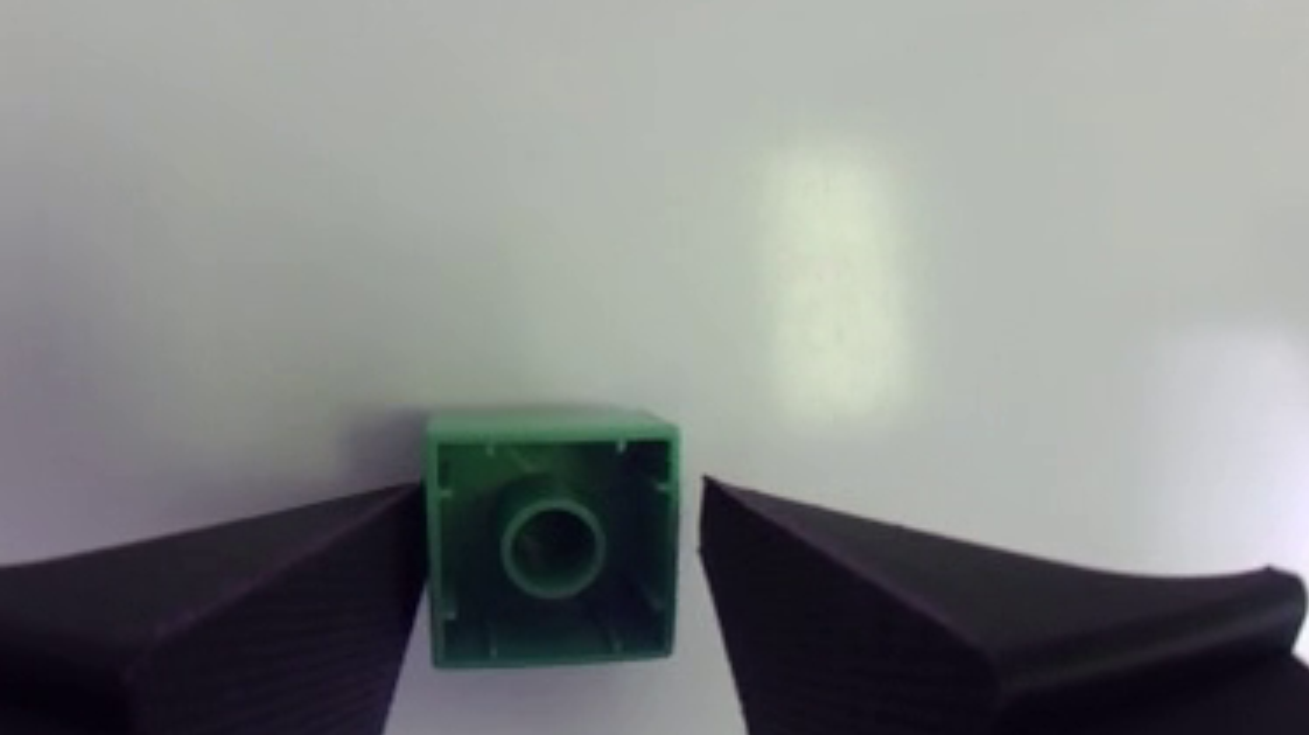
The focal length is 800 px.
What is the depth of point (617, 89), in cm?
12.1
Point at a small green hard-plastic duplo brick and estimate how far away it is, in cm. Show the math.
Location: (551, 484)
Edges: (428, 539), (677, 539)
Size in pixels = 677 - 428 = 249 px
Real size ≈ 3.3 cm
Distance = focal length * real size / size in pixels = 800 * 3.3 / 249 = 10.6 cm
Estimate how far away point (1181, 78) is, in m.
0.142
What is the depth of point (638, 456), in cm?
10.5
